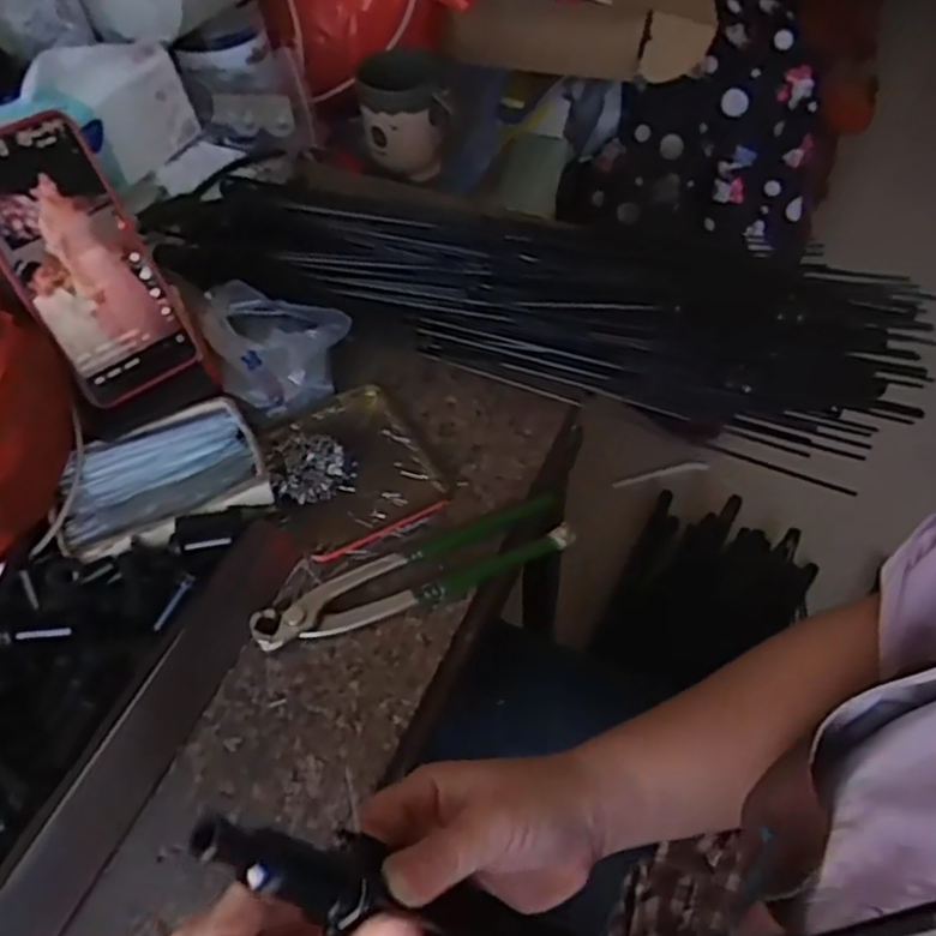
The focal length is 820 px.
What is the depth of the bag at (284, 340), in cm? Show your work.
Edge pixels: (203, 295), (345, 337)
Real size ≈ 10.6 cm
Size in pixels = √((345 - 203)² + (337 - 295)²) = 148 px
Depth = focal length × real size / size in pixels = 820 × 10.6 / 148 = 58.7 cm
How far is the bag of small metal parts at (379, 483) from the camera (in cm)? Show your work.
Edge pixels: (279, 521), (424, 447)
Real size ≈ 10.8 cm
Size in pixels = √((424 - 279)² + (521 - 447)²) = 163 px
Depth = focal length × real size / size in pixels = 820 × 10.8 / 163 = 54.3 cm
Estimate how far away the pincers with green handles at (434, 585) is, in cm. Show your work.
Edge pixels: (260, 647), (566, 525)
Real size ≈ 19.8 cm
Size in pixels = √((566 - 260)² + (647 - 525)²) = 329 px
Depth = focal length × real size / size in pixels = 820 × 19.8 / 329 = 49.3 cm
